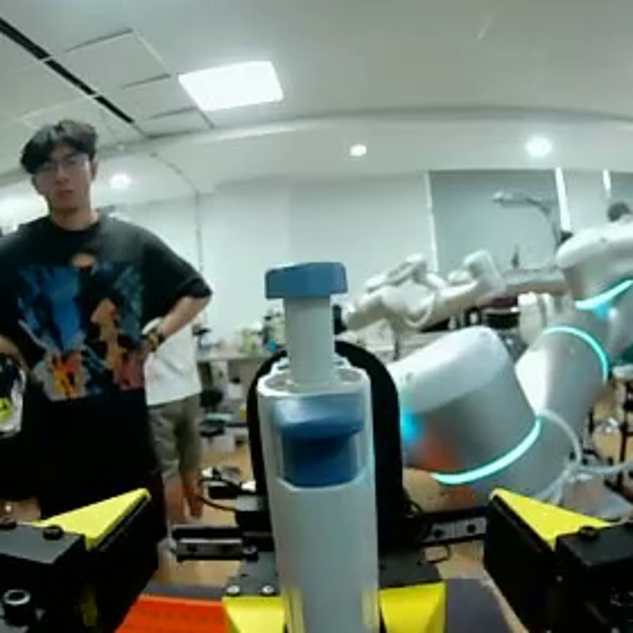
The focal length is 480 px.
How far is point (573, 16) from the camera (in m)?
2.002
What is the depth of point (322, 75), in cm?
290.2
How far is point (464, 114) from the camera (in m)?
3.551
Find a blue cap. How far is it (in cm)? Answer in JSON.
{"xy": [317, 276], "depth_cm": 9.7}
